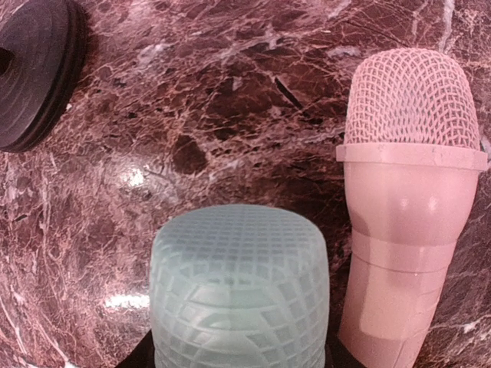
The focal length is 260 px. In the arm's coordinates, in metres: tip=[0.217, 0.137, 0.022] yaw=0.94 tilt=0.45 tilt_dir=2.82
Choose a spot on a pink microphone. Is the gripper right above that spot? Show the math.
Pink microphone: pixel (410, 192)
Spot straight below the gripper: (244, 302)
Offset right in the picture: about 0.047 m
Offset up in the picture: about 0.051 m
Picture right, in the arm's axes = (cos(yaw), sin(yaw)) = (cos(0.94), sin(0.94)) = (0.590, 0.808)
Picture up, in the arm's axes = (-sin(yaw), cos(yaw)) = (-0.808, 0.590)
Move = offset right * picture right + offset up * picture up = 0.047 * (0.590, 0.808) + 0.051 * (-0.808, 0.590) = (-0.013, 0.068) m
Goal = tip + move = (0.217, 0.137) + (-0.013, 0.068) = (0.204, 0.205) m
Length of the move = sqrt((-0.013)^2 + 0.068^2) = 0.069 m
Lined up (within 0.02 m)? 0.069 >= 0.02, so no
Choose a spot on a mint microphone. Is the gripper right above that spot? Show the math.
Mint microphone: pixel (239, 291)
Spot straight below the gripper: (244, 302)
Offset right in the picture: about 0.007 m
Offset up in the picture: about 0.033 m
Picture right, in the arm's axes = (cos(yaw), sin(yaw)) = (cos(0.94), sin(0.94)) = (0.590, 0.808)
Picture up, in the arm's axes = (-sin(yaw), cos(yaw)) = (-0.808, 0.590)
Move = offset right * picture right + offset up * picture up = 0.007 * (0.590, 0.808) + 0.033 * (-0.808, 0.590) = (-0.023, 0.025) m
Goal = tip + move = (0.217, 0.137) + (-0.023, 0.025) = (0.194, 0.162) m
Length of the move = sqrt((-0.023)^2 + 0.025^2) = 0.034 m
Lined up (within 0.02 m)? 0.034 >= 0.02, so no
